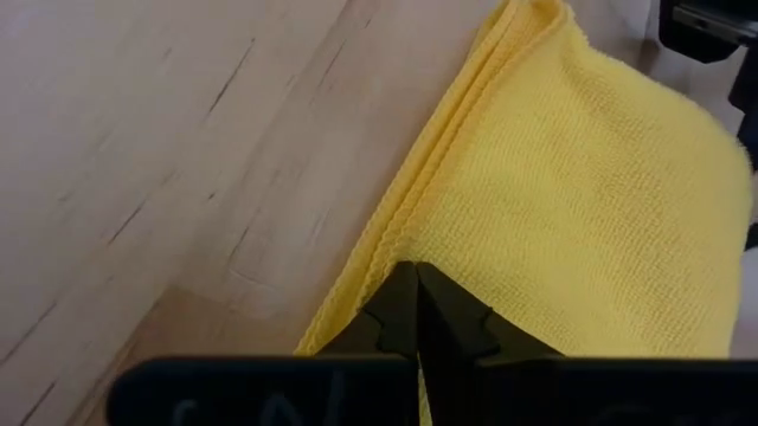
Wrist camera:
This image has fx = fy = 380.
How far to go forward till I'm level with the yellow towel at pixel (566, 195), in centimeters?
2.6 centimeters forward.

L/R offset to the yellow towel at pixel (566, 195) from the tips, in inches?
Should be 2.0 inches right.

